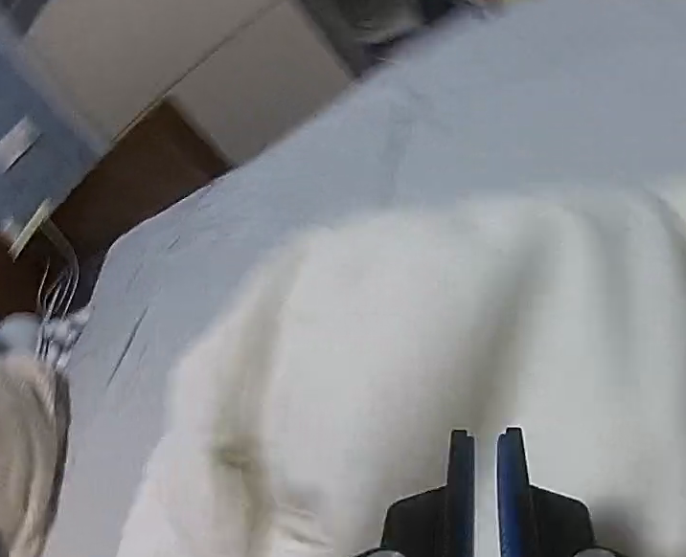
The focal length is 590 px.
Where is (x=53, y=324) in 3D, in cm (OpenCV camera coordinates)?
(-71.5, 10.1, 131.3)

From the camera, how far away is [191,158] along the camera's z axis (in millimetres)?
1205

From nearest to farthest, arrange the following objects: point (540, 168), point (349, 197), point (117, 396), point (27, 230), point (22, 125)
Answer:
point (540, 168)
point (349, 197)
point (117, 396)
point (27, 230)
point (22, 125)

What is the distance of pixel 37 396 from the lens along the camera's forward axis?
922 millimetres

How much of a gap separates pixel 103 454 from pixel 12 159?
1351 millimetres

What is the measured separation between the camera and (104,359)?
100.2 centimetres

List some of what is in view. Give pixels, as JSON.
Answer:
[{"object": "coat", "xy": [507, 296]}]

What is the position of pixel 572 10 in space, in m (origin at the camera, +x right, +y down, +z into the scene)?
(0.276, -0.351, 0.660)

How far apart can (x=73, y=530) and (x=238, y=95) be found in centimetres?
128.2

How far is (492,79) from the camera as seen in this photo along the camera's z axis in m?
0.66

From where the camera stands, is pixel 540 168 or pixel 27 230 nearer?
pixel 540 168

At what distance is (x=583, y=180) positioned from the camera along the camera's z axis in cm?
42.9

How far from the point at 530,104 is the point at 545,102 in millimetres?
20

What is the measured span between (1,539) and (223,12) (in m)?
1.33

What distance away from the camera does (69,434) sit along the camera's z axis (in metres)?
0.91

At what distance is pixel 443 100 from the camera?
719 millimetres

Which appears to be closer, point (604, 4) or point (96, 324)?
point (604, 4)

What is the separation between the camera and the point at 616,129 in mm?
444
